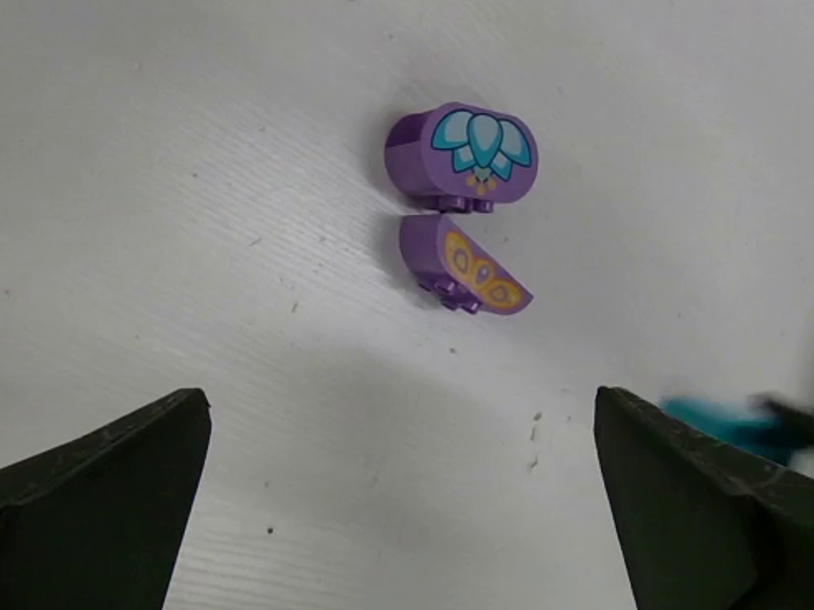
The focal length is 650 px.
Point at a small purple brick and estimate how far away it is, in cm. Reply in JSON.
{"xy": [445, 259], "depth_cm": 27.5}
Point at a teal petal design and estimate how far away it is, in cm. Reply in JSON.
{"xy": [486, 134], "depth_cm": 27.8}
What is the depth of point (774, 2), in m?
0.426
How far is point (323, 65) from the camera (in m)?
0.268
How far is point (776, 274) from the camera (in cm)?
46.3
